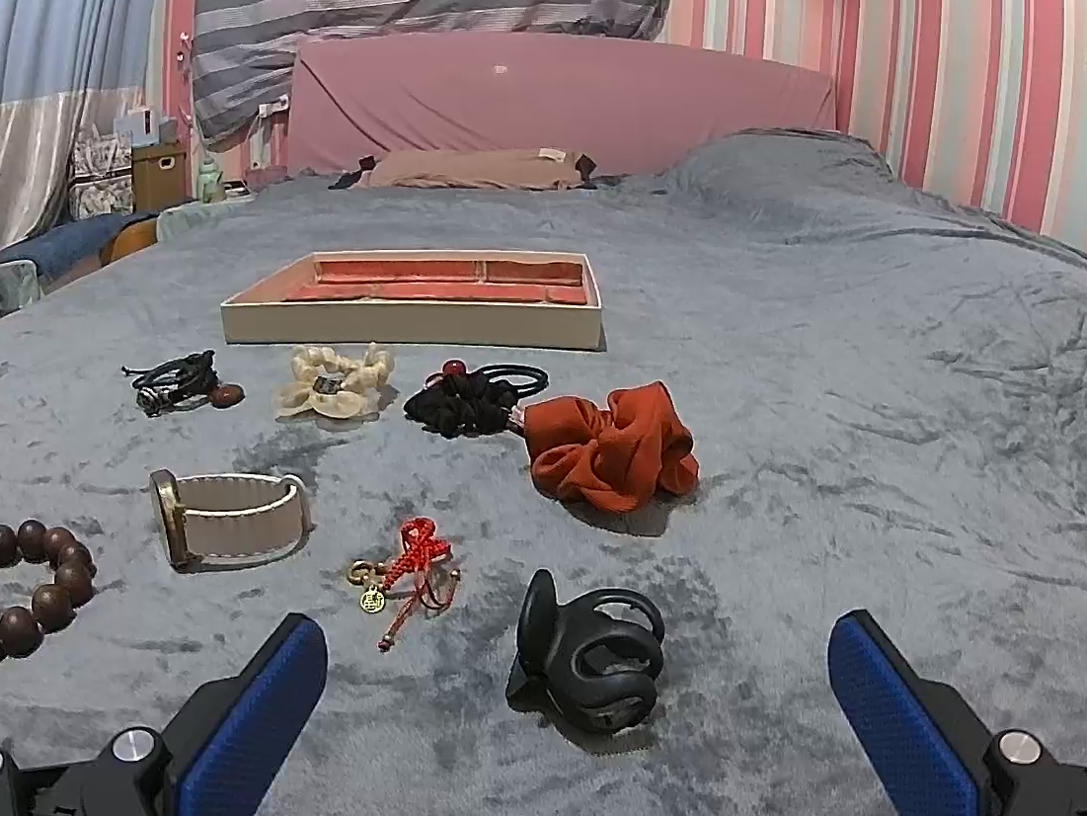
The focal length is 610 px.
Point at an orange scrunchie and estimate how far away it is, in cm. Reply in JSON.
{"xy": [612, 457], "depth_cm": 27.4}
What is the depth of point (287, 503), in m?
0.242
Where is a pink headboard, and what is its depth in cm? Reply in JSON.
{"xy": [634, 106], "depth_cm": 185.8}
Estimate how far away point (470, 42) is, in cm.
176.1
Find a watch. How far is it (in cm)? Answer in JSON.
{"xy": [212, 516], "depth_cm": 22.1}
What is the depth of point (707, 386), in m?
0.432
